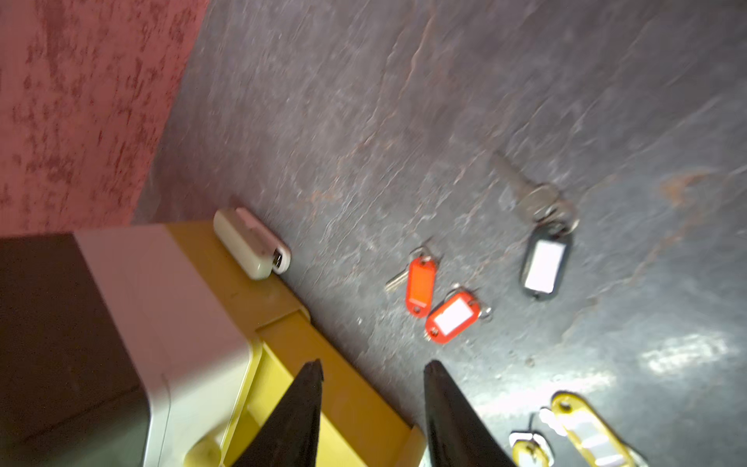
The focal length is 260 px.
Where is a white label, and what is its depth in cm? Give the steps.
Position in the image: (548, 250)
Endpoints: (537, 290), (551, 241)
Apparent size = √((551 − 537)² + (290 − 241)²) = 51 px
True size ≈ 3.1 cm
Distance = focal length × true size / apparent size = 260 × 3.1 / 51 = 15.8 cm
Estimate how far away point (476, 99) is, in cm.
18.2
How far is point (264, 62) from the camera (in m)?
0.30
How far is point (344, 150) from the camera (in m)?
0.25
